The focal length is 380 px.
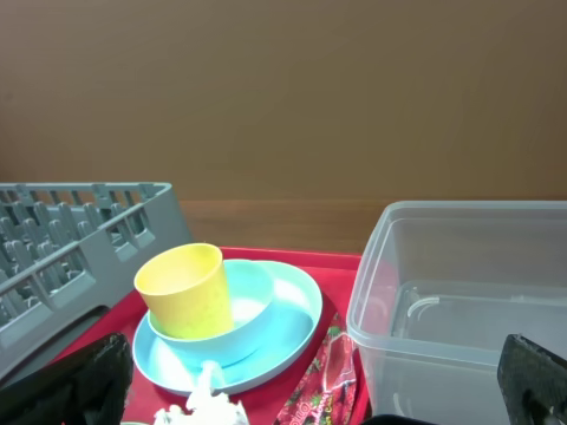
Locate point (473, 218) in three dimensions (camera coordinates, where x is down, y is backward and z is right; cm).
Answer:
(0.6, -32.4, 16.7)

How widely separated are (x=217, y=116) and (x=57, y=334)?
409 mm

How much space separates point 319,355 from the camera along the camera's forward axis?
0.32 meters

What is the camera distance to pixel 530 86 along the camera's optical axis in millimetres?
474

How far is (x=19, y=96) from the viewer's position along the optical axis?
80.4 centimetres

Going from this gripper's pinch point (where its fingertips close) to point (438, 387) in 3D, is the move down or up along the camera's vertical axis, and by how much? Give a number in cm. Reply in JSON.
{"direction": "down", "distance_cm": 6.5}

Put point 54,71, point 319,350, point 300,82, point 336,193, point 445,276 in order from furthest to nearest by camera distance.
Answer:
1. point 54,71
2. point 336,193
3. point 300,82
4. point 445,276
5. point 319,350

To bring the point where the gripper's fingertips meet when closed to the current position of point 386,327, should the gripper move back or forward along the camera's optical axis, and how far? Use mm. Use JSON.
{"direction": "forward", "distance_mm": 224}

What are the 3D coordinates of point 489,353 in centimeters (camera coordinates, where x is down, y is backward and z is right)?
(7.1, -18.4, 10.4)

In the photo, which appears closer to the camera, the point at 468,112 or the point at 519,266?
the point at 519,266

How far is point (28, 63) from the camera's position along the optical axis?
754mm

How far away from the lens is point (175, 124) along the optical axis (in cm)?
70.2

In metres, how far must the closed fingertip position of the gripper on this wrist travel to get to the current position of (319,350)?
0.25

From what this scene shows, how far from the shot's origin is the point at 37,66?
0.75m

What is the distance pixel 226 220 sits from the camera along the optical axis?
25.28 inches

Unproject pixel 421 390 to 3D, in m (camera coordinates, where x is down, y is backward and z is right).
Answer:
(0.105, -0.219, 0.081)

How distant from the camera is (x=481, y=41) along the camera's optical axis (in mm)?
473

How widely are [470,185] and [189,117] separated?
1.581 ft

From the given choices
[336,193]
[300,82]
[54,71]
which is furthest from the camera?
[54,71]

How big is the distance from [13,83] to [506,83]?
0.88 meters

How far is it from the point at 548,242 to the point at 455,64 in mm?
292

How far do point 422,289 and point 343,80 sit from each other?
335mm

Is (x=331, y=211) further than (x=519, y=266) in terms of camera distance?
Yes

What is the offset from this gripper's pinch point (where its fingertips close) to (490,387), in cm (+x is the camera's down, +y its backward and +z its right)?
(5.8, -9.7, 10.1)

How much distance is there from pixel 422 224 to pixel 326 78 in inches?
12.53

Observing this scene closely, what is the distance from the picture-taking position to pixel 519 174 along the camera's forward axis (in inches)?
20.77

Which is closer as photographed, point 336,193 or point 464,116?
point 464,116
